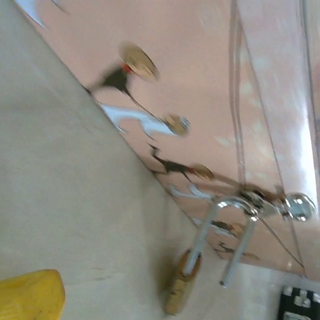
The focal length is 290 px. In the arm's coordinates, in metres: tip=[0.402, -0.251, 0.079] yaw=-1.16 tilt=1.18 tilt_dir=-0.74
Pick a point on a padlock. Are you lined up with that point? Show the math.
Padlock: at (181, 281)
Spot straight below the gripper: (80, 259)
Offset right in the image ≈ 0.049 m
Offset up in the image ≈ -0.025 m
Image right, in the arm's axes = (cos(yaw), sin(yaw)) = (cos(-1.16), sin(-1.16)) = (0.399, -0.917)
Image up, in the arm's axes = (-sin(yaw), cos(yaw)) = (0.917, 0.399)
Move = offset right × image right + offset up × image up = 0.049 × (0.399, -0.917) + (-0.025) × (0.917, 0.399) = (-0.003, -0.055) m
Target = tip + move = (0.402, -0.251) + (-0.003, -0.055) = (0.399, -0.306) m
Length of the move = √((-0.003)² + (-0.055)²) = 0.055 m
Lined up (within 0.02 m)? 0.055 ≥ 0.02, so no
